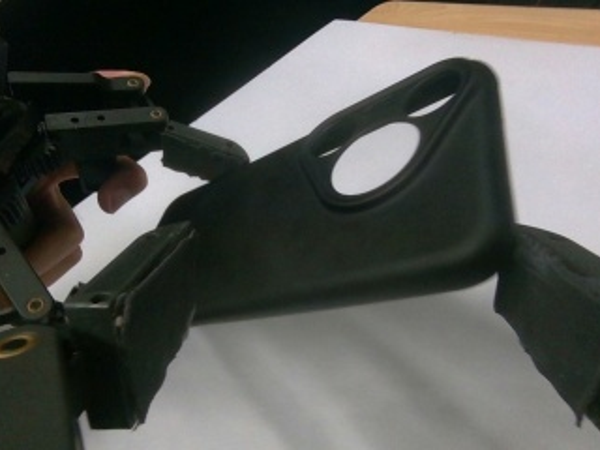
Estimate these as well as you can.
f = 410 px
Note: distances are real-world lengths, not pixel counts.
How far do you reckon the spot at pixel (237,68) is from the spot at pixel (171,368)? Roughly is fine. Tell me briefly.
Somewhere around 100cm.
From this vantage point, how far off is the spot at pixel (372,284)? Roughly is fine. Tell me briefly.
10cm, roughly.
Of the spot at pixel (302,158) and the spot at pixel (171,368), is the latter farther from the camera? (Y/N)
Y
What's the distance to the spot at pixel (293,126) from the camera position? Roughly is fine. Tell me briefly.
Roughly 42cm.
Camera-to-spot at pixel (473,29) range? Roughly is fine. Tell me briefly.
The camera is 46cm from the spot at pixel (473,29).
Estimate the camera's range to the spot at pixel (443,312). Roughly is fine. Tell me briefly.
Close to 23cm.
Please report the distance between the lens and the spot at pixel (237,68). Roughly is fine. Tell me briefly.
Approximately 112cm.
